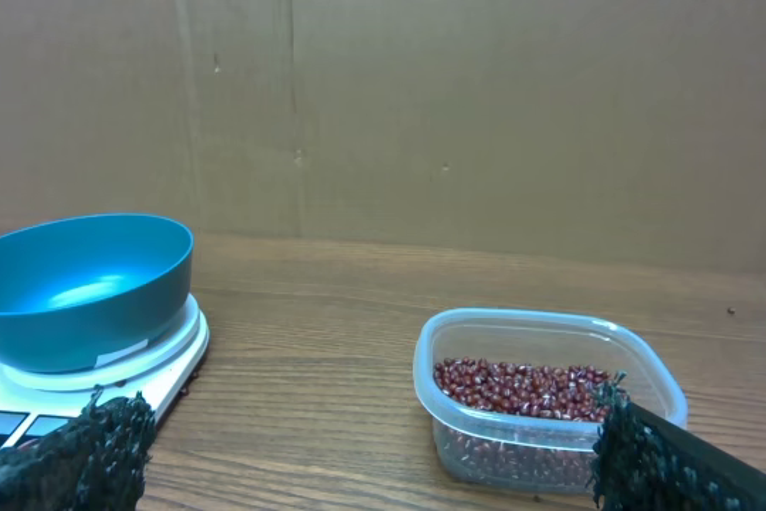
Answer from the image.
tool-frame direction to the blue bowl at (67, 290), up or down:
down
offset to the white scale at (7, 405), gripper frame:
10.1 inches left, 6.1 inches down, 6.6 inches forward
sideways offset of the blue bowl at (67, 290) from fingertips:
10.9 inches left
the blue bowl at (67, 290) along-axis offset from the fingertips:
11.0 inches
